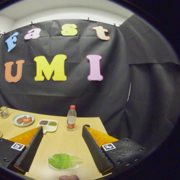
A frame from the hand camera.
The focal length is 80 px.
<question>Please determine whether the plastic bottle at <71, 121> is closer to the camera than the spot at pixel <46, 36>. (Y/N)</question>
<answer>Y</answer>
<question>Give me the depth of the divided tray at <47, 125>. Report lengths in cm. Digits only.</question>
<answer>48.7</answer>
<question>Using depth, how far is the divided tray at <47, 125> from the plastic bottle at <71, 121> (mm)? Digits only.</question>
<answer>210</answer>
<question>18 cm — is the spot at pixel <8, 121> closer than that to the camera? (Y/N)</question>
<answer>N</answer>
